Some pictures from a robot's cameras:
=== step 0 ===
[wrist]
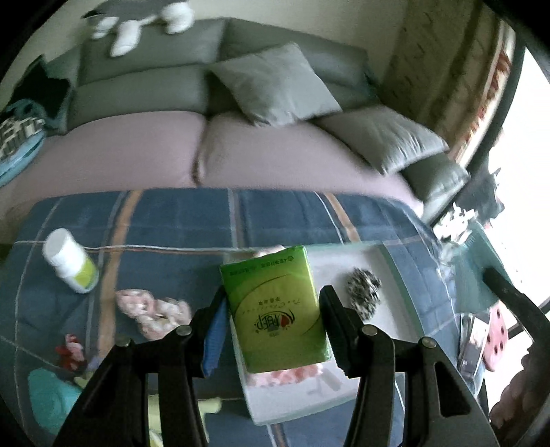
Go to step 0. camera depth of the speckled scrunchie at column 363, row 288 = 0.284m.
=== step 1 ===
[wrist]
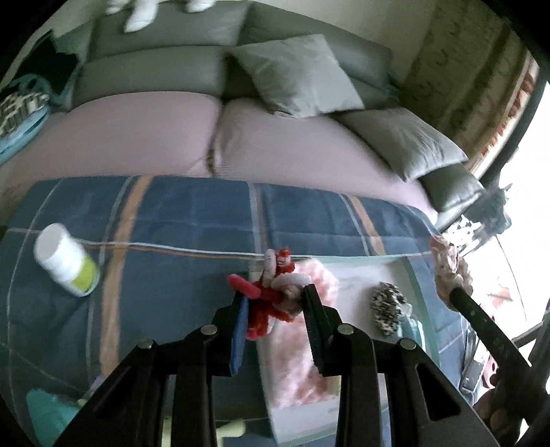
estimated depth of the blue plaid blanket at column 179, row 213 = 0.292m.
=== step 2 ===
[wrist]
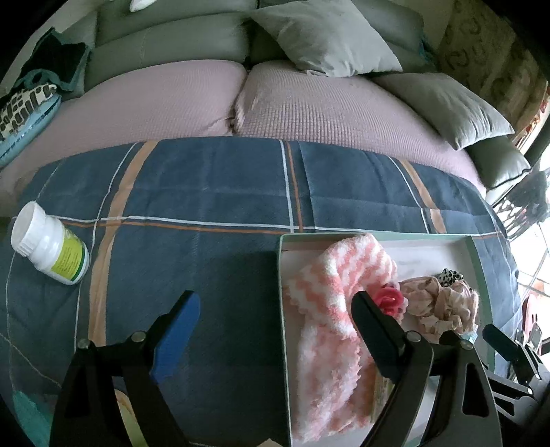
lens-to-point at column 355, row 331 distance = 0.144m.
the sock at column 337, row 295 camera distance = 0.137m.
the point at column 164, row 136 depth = 0.287m.
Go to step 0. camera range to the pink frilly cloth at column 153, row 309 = 0.216m.
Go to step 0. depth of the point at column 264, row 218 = 0.375m.
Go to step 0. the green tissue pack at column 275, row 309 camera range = 0.099m.
